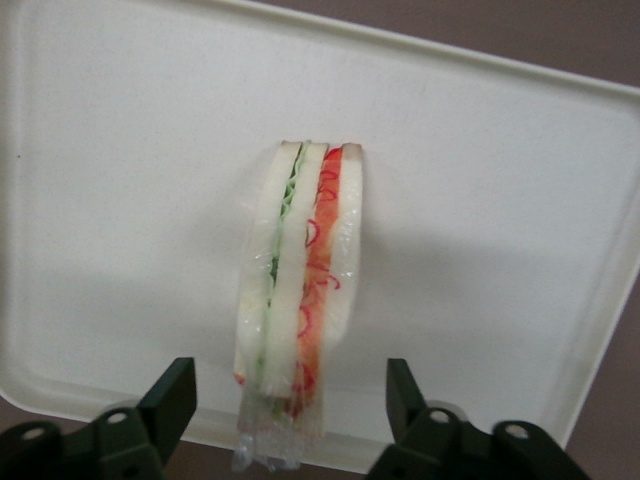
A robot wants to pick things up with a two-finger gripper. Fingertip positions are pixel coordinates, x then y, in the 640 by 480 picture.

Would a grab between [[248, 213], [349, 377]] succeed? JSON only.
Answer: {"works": false, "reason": "slips"}

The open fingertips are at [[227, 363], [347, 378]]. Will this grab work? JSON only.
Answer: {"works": true}

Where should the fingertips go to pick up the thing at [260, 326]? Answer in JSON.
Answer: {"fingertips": [[220, 283], [380, 298]]}

